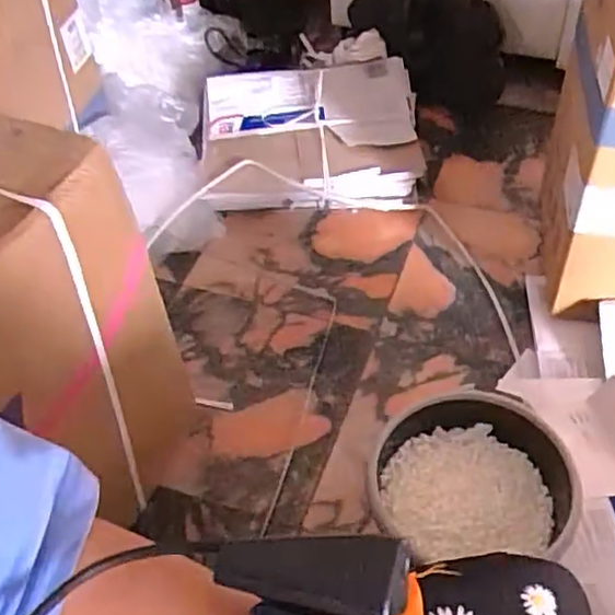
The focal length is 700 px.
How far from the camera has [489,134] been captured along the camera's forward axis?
1.587 m

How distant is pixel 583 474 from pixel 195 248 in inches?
31.42

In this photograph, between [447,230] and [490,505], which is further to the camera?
[447,230]

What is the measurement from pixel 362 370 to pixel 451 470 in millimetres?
357

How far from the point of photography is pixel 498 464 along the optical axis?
2.832 feet

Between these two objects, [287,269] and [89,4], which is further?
[89,4]

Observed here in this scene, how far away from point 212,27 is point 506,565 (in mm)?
1453

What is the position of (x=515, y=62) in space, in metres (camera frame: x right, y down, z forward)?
(0.465, -0.545, 1.551)

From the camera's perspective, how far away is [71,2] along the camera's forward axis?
4.041 feet

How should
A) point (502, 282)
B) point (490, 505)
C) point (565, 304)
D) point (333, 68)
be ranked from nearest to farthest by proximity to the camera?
point (490, 505)
point (565, 304)
point (502, 282)
point (333, 68)

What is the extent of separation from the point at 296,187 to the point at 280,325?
0.952ft

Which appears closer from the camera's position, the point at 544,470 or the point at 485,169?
the point at 544,470

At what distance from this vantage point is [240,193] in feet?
4.554

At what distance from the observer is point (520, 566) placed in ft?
1.612

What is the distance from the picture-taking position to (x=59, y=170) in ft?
2.412

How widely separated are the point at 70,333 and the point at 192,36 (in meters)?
1.108

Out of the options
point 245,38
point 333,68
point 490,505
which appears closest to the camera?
point 490,505

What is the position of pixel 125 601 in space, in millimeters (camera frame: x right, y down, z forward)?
(-71, 115, 281)

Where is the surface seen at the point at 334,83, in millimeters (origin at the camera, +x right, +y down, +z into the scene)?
(58, -467, 1484)

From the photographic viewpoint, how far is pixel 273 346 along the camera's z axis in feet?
4.078

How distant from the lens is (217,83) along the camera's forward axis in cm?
151.8

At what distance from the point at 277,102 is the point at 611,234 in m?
0.756

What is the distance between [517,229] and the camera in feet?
4.523
